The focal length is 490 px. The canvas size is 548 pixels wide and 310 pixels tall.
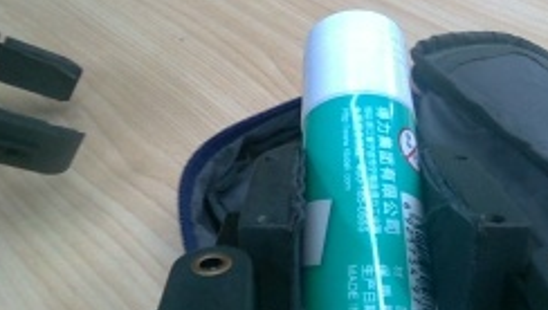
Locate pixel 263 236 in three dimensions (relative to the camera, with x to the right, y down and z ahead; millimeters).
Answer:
(-1, 12, 73)

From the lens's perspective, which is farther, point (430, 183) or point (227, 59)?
point (227, 59)

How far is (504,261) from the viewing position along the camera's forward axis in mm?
70

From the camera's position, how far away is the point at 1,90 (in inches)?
12.54

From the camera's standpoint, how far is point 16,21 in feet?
1.217

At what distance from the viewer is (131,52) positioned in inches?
13.16

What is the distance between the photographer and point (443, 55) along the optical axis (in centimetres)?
25.8

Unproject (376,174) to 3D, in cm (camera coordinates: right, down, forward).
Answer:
(1.9, 0.4, 9.0)

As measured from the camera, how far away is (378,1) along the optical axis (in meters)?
0.353

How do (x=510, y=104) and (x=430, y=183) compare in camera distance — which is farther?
(x=510, y=104)

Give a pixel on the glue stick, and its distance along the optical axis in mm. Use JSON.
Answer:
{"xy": [358, 167], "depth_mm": 91}

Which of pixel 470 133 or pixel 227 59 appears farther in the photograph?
pixel 227 59

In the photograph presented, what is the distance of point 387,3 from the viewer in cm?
34.9

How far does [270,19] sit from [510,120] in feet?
0.622

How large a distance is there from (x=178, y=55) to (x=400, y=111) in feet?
0.816

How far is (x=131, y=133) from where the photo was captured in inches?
11.20

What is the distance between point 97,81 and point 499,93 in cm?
23.8
